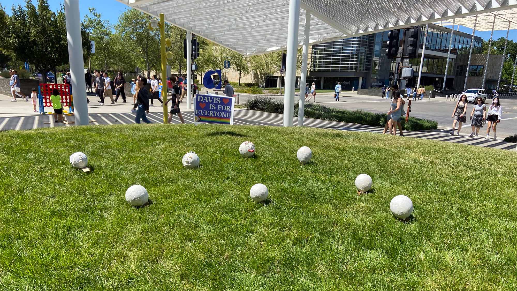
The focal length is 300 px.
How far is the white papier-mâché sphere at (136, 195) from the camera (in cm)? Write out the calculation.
Endpoints: (124, 195), (148, 195)
Actual size: about 30.2 cm
Apparent size = 148 - 124 = 24 px
Depth = focal length * actual size / apparent size = 300 * 30.2 / 24 = 377.5 cm
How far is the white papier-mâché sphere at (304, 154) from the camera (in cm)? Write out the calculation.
Endpoints: (304, 146), (304, 164)
Actual size: about 33.4 cm
Apparent size = 164 - 146 = 18 px
Depth = focal length * actual size / apparent size = 300 * 33.4 / 18 = 556.7 cm
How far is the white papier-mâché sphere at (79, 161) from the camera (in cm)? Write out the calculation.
Endpoints: (69, 160), (88, 160)
Actual size: about 29.4 cm
Apparent size = 88 - 69 = 19 px
Depth = focal length * actual size / apparent size = 300 * 29.4 / 19 = 464.2 cm
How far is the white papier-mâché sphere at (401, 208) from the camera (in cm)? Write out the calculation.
Endpoints: (401, 194), (401, 219)
Actual size: about 29.4 cm
Apparent size = 219 - 194 = 25 px
Depth = focal length * actual size / apparent size = 300 * 29.4 / 25 = 352.8 cm
